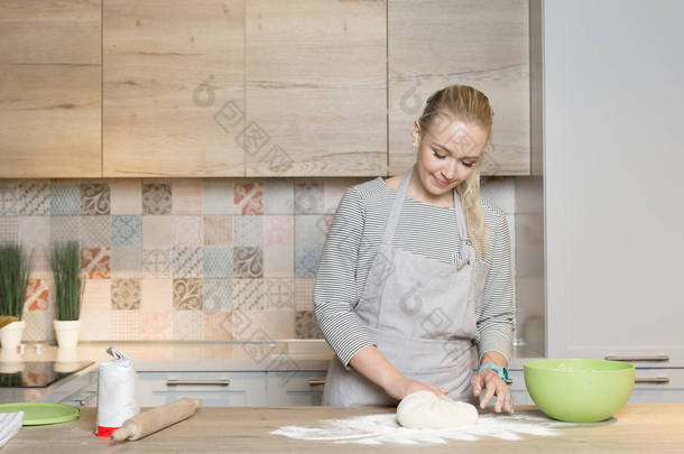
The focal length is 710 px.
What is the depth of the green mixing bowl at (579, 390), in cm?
119.9
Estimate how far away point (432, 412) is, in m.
1.199
